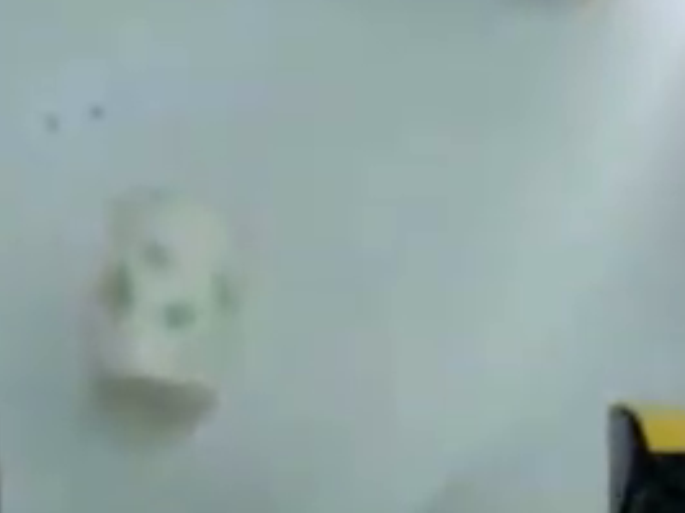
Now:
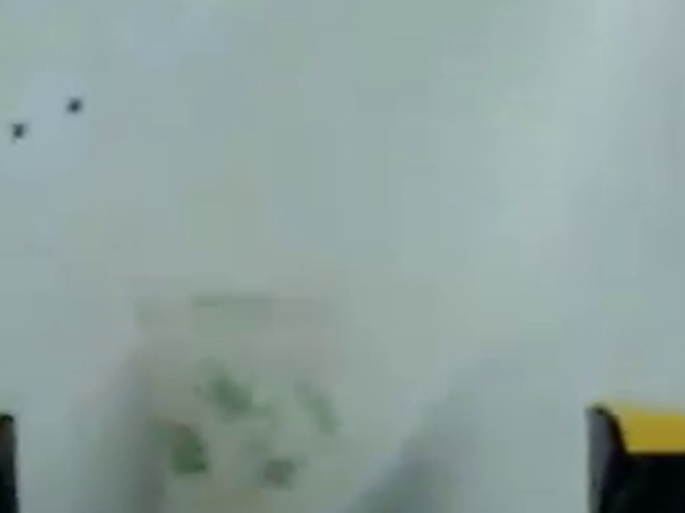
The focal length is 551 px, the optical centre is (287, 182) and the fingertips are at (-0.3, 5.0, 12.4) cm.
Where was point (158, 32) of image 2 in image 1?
[168, 80]
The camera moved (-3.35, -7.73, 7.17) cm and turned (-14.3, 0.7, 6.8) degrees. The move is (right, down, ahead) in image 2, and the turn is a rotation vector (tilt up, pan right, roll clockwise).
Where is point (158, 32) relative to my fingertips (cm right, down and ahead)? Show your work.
Same point in image 1: (168, 80)
Lens distortion: small
Without the rotation = (168, 80) rotated by (14.3, -0.7, -6.8) degrees = (130, -55)
Parallax in y = -55 − 32 = -87 px
Pixels from centre = -55 − 182 = -237 px
Depth = (focal length × move down − pixels from centre × move ahead) ÷ parallax = (551 × (-7.73) − (-237) × 7.17) ÷ (-87) = (-4259.23 − (-1699.29)) ÷ (-87) = -2559.94 ÷ (-87) = 29.4 cm
Right of the camera ≈ -7.3 cm
Down from the camera ≈ -8.4 cm
From the fingertips = (right, down, depth) − fingertips = (-7.3, -8.4, 29.4) − (-0.3, 5.0, 12.4) = (-7.0, -13.4, 17.0) cm
Between the fingers? no
